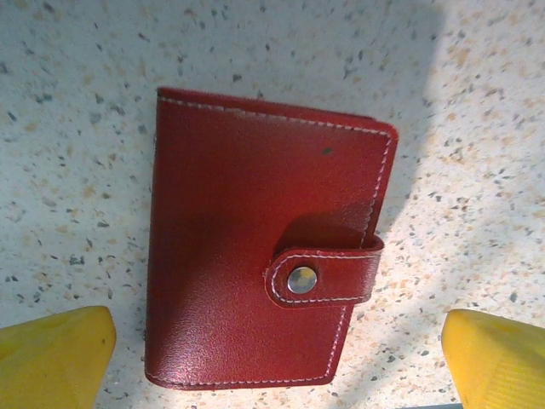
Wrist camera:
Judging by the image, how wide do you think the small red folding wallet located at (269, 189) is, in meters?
0.075 m
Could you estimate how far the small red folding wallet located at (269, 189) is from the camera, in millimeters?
101 mm
